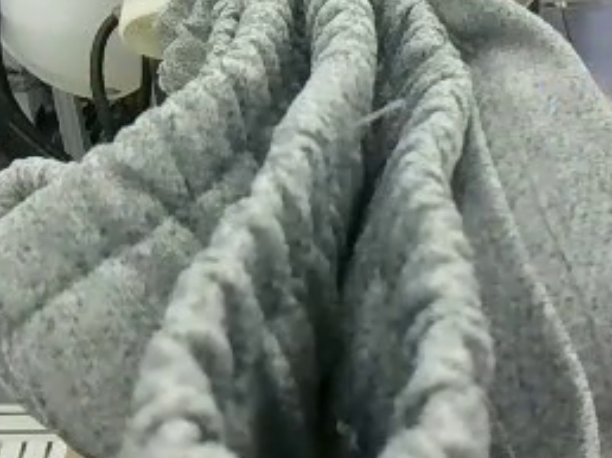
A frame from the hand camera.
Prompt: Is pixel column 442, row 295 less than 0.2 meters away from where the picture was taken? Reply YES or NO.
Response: YES.

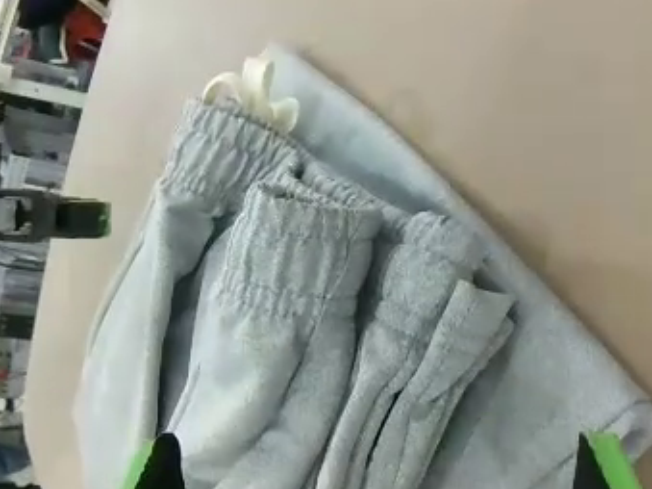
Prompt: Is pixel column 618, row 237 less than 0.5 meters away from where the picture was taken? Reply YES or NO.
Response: YES.

